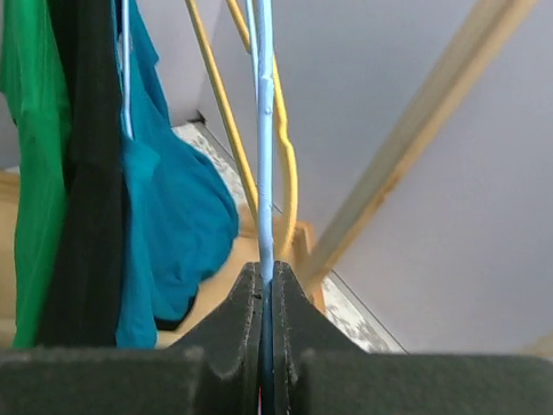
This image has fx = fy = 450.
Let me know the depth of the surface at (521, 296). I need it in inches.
21.3 in or so.

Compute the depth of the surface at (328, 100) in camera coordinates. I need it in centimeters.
69.3 cm from the camera.

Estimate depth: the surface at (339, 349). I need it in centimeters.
Somewhere near 7.7 cm.

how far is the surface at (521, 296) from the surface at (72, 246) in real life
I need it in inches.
It comes to 20.3 in.

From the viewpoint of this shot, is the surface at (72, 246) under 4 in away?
No

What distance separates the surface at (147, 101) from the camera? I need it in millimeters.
About 499 mm from the camera.

